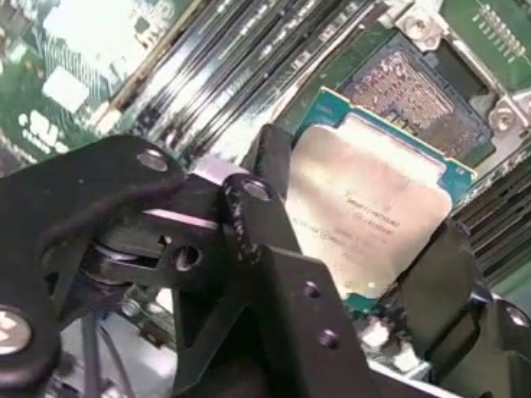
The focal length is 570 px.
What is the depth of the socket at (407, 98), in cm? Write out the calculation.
Actual size ≈ 5.6 cm
Edge pixels: (366, 59), (474, 162)
Size in the image = √((474 - 366)² + (162 - 59)²) = 149 px
Depth = focal length · actual size / size in the image = 570 · 5.6 / 149 = 21.4 cm
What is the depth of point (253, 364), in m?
0.079
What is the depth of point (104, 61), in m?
0.200
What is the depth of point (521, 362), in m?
0.101
